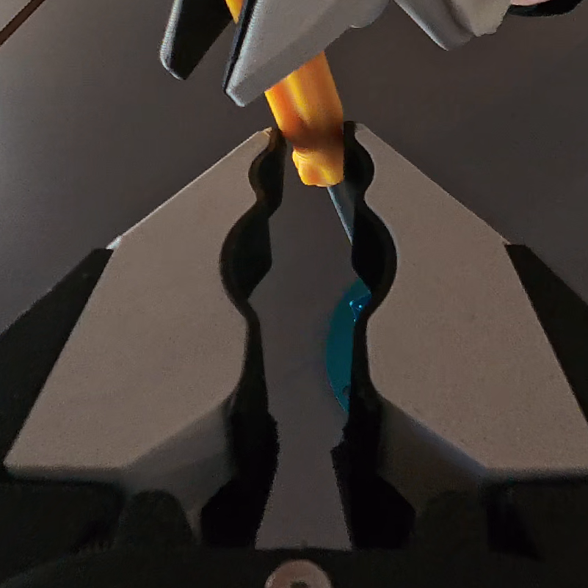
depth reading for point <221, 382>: 77 millimeters
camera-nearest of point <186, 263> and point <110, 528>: point <110, 528>
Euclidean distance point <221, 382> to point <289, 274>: 176 millimeters
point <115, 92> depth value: 385 millimeters
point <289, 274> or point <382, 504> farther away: point <289, 274>
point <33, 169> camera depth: 360 millimeters
